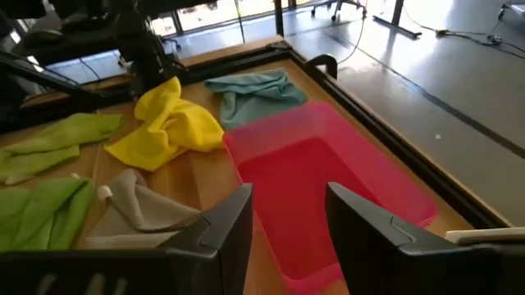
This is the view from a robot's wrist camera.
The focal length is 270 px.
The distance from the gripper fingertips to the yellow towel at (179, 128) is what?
Estimated at 433 mm.

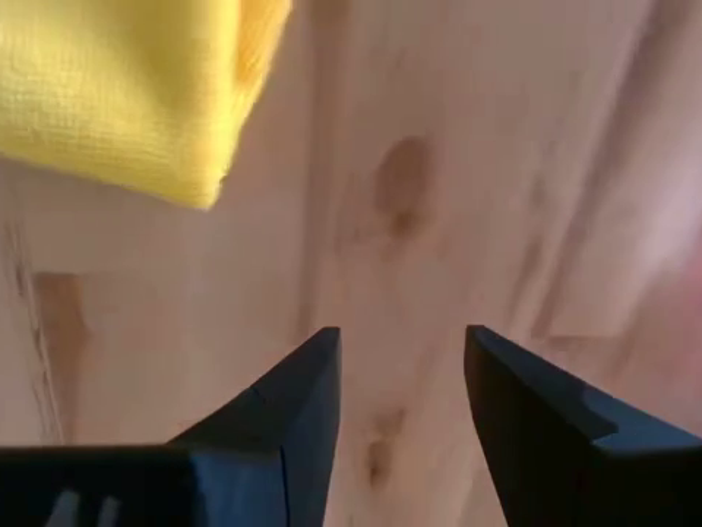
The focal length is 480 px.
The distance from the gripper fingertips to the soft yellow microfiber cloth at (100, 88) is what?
Estimated at 99 mm.

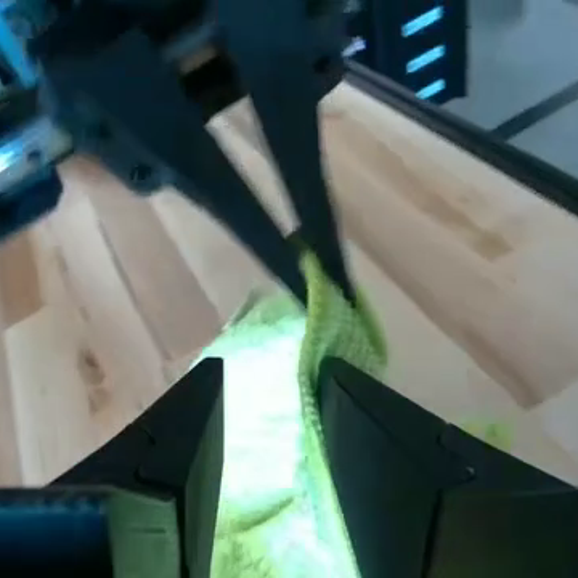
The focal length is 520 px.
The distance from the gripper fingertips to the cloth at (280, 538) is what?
Estimated at 112 mm.

